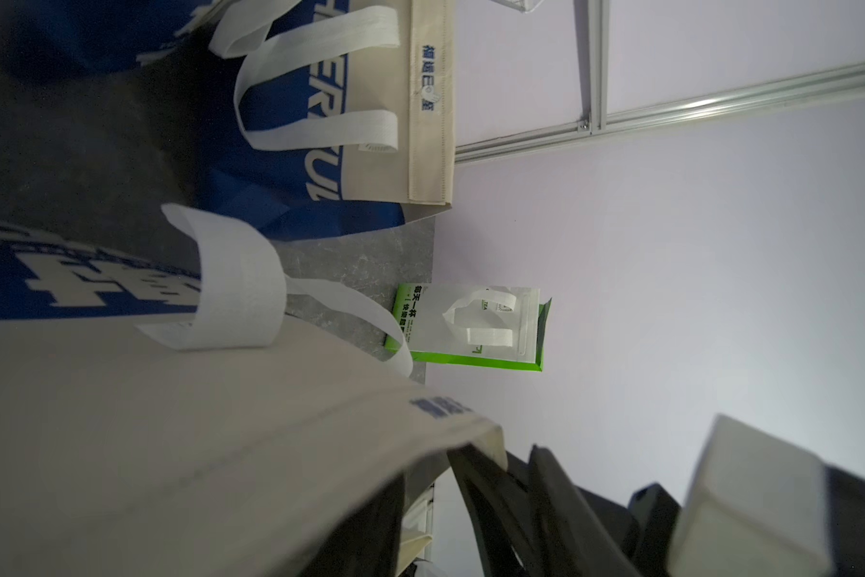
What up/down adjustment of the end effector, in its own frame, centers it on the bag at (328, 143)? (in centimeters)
Up: 6.7 centimeters.
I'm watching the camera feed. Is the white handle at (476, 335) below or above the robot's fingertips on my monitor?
Above.
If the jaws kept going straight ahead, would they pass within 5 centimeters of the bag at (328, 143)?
No.
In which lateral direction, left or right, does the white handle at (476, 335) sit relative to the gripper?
Right.
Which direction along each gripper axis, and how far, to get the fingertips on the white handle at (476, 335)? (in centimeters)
Right: 2.7 centimeters; down: 20.4 centimeters; forward: 35.3 centimeters.
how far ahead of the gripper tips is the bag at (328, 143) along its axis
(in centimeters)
~20.1 centimeters.
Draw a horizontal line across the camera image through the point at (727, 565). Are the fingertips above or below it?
Above.
